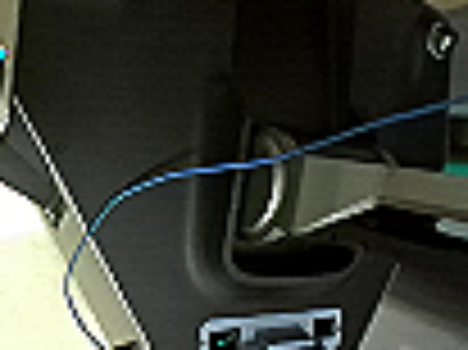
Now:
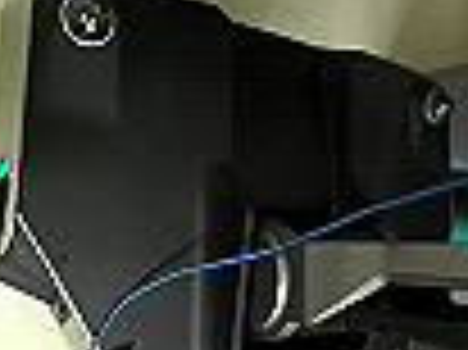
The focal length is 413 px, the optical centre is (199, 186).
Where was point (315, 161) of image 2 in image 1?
[316, 84]
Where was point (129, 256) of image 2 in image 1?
[125, 153]
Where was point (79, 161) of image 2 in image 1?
[77, 52]
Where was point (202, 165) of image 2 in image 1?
[202, 70]
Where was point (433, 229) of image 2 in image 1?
[430, 160]
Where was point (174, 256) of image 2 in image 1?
[170, 161]
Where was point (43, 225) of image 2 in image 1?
[38, 113]
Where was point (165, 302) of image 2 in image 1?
[160, 203]
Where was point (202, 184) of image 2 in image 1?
[201, 89]
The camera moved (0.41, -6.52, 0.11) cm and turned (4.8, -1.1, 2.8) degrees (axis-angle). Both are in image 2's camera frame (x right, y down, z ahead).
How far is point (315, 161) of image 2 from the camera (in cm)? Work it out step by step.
In image 1: (316, 84)
Lens distortion: small
Corrected for the turn = (316, 84) rotated by (-4.8, 1.1, -2.8) degrees = (318, 114)
Disparity in y = 114 − 161 = -47 px
Pixels from centre = 114 − 186 = -72 px
Depth = (focal length × move down − pixels from centre × move ahead) / disparity = (413 × (-6.52) − (-72) × 0.11) / (-47) = (-2692.76 − (-7.92)) / (-47) = -2684.84 / (-47) = 57.1 cm
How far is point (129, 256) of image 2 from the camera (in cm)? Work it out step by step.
In image 1: (125, 153)
Lens distortion: small
Corrected for the turn = (125, 153) rotated by (-4.8, 1.1, -2.8) degrees = (133, 191)
Disparity in y = 191 − 256 = -65 px
Pixels from centre = 191 − 186 = 5 px
Depth = (focal length × move down − pixels from centre × move ahead) / disparity = (413 × (-6.52) − 5 × 0.11) / (-65) = (-2692.76 − 0.55) / (-65) = -2693.31 / (-65) = 41.4 cm
